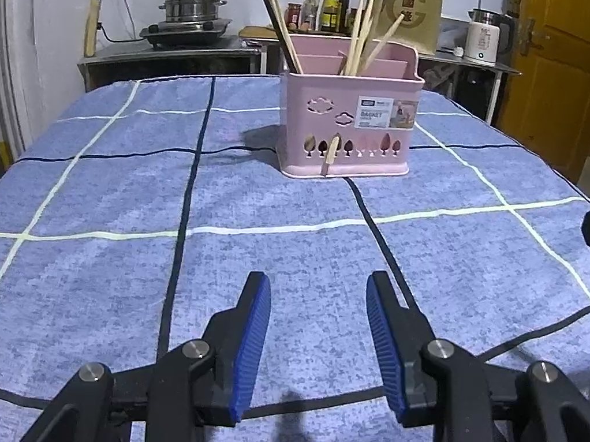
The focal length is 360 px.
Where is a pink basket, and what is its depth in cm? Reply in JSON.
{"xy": [371, 110], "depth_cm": 35.7}
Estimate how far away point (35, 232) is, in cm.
24.6
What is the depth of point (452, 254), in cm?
28.4
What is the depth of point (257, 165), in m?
0.38
